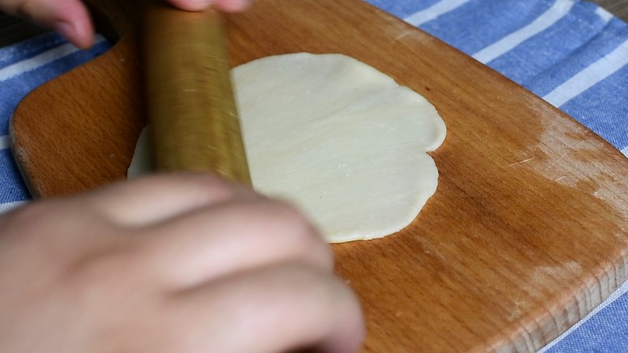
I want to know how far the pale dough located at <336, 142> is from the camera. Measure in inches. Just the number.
23.7
